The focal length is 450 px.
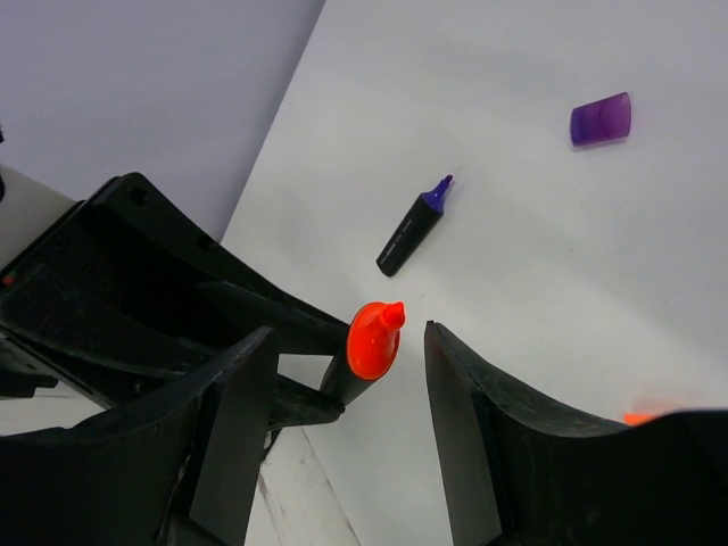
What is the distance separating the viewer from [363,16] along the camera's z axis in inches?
20.35

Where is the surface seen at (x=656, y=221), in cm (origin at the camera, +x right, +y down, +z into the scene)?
(15.6, -3.0, 23.9)

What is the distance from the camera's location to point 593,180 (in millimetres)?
271

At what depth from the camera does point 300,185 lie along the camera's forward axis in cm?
55.0

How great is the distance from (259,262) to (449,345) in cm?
50.4

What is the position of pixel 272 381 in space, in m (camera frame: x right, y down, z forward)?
(-0.028, 0.031, 0.132)

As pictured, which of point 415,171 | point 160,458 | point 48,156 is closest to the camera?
point 160,458

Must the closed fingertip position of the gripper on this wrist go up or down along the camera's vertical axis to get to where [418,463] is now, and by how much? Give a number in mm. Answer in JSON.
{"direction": "down", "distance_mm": 118}

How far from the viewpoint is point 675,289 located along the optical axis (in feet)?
0.74

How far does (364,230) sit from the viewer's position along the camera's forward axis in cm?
43.3

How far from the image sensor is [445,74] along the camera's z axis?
15.37 inches

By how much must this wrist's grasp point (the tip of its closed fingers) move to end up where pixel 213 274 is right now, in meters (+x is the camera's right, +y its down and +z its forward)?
(-0.057, -0.020, 0.035)

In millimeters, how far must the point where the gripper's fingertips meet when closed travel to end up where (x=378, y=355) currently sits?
16

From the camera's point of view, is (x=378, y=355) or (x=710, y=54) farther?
(x=710, y=54)

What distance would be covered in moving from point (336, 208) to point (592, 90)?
0.27 meters

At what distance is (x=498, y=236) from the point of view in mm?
315

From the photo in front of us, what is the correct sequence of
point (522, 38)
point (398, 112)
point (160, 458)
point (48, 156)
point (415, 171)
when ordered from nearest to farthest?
point (160, 458) → point (522, 38) → point (415, 171) → point (398, 112) → point (48, 156)

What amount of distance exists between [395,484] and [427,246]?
0.19 m

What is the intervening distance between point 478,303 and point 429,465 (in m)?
0.12

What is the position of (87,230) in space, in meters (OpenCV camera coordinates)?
(-0.106, -0.018, 0.170)

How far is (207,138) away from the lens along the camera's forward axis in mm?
655

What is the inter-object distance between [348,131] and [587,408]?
366 millimetres

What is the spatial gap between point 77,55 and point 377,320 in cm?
60.3

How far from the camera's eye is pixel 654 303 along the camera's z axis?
0.762 ft

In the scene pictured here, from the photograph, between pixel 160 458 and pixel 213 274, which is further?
pixel 213 274

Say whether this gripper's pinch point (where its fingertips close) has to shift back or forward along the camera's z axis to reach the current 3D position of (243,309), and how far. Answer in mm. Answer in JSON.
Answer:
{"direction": "forward", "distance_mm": 33}

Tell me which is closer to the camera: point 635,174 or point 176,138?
point 635,174
